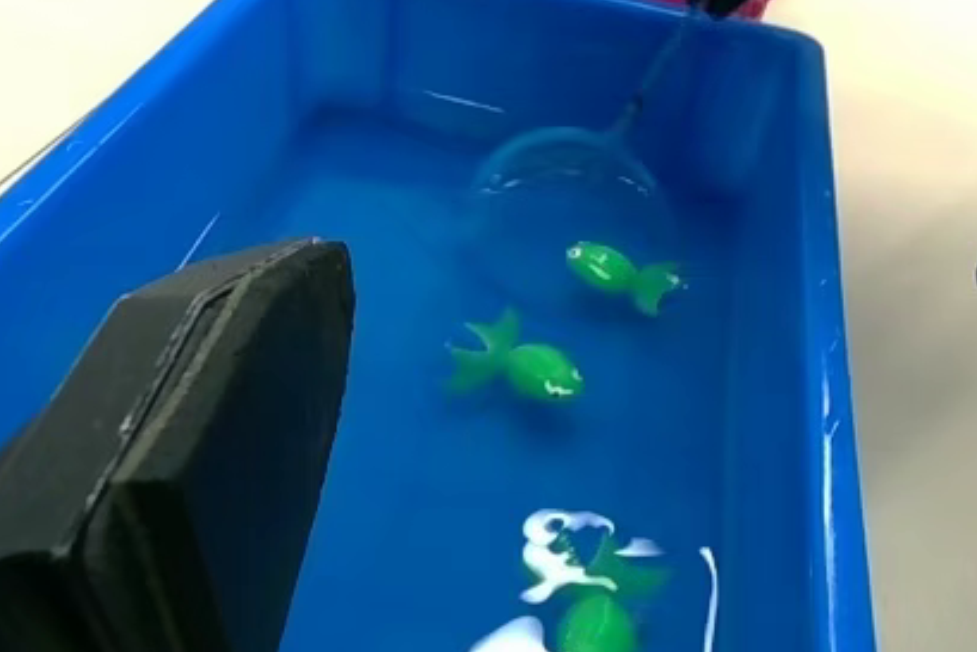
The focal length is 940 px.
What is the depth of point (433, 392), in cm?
25.8
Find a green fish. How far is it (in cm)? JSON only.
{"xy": [595, 263], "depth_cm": 29.9}
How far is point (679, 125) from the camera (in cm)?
33.1
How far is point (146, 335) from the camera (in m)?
0.067
